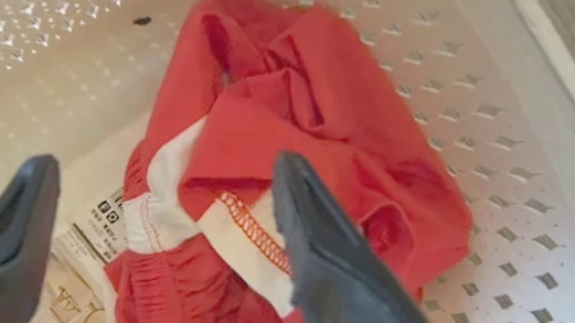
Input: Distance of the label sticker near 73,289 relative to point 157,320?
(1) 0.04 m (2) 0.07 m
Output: 2
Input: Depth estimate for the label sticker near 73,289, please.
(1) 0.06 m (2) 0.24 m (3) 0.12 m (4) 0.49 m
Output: 2
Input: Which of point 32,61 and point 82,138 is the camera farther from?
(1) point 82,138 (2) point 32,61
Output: 1
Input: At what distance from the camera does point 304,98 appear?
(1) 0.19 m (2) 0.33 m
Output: 1
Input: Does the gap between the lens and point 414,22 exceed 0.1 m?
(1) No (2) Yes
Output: 2
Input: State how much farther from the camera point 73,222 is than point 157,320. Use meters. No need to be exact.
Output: 0.04 m
